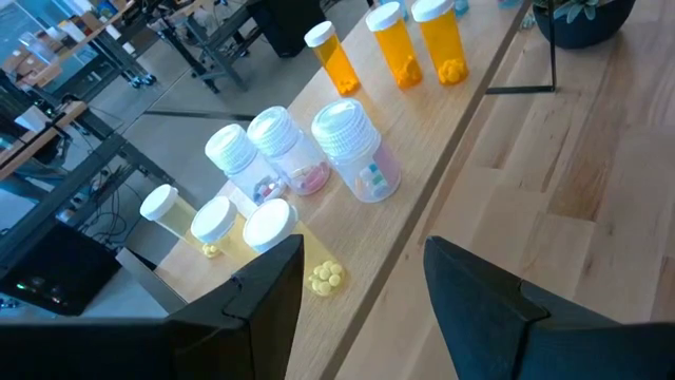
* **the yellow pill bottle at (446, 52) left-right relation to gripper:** Right
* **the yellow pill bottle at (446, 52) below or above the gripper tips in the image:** Above
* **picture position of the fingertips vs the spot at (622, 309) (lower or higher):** Higher
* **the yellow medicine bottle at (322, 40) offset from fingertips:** Left by 3 centimetres, up by 8 centimetres and forward by 22 centimetres
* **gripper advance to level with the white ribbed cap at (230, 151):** 14 centimetres
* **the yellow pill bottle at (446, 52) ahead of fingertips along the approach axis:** 17 centimetres
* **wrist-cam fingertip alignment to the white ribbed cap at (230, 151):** Left by 9 centimetres and up by 0 centimetres
